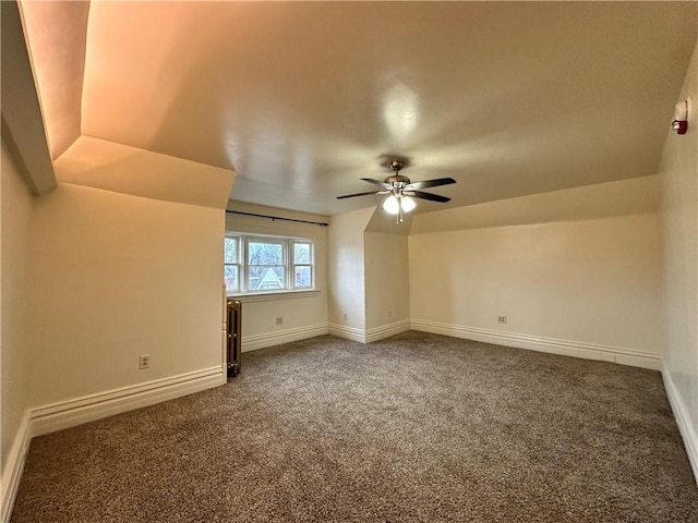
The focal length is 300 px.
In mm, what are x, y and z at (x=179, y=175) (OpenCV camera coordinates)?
(-1534, -774, 2721)

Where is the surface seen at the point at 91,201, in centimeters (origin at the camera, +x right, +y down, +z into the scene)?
(-215, -50, 250)

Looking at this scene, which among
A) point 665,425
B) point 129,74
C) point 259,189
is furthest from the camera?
point 259,189

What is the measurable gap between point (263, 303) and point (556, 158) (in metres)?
4.02

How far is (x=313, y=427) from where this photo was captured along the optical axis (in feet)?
7.56

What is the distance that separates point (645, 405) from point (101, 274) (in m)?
4.78

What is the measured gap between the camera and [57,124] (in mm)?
1826

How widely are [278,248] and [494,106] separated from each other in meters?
3.79

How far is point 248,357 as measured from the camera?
4.05 m

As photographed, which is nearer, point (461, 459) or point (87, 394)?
point (461, 459)

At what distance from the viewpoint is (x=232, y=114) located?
1.92m

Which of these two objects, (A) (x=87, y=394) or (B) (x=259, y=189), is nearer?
(A) (x=87, y=394)

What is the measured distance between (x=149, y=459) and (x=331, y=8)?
2.66 meters

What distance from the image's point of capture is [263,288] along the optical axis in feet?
15.5

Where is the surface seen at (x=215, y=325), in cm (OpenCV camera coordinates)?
(-142, 68, 320)

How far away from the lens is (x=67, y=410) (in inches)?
92.1

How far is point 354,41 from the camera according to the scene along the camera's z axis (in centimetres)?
131

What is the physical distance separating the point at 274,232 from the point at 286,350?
71.0 inches

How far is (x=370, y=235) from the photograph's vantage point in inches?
195

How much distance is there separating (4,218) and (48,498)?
150 centimetres

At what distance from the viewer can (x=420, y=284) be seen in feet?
18.5

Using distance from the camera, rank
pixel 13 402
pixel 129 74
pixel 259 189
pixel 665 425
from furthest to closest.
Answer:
pixel 259 189 > pixel 665 425 > pixel 13 402 > pixel 129 74

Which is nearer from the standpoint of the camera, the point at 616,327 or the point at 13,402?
the point at 13,402
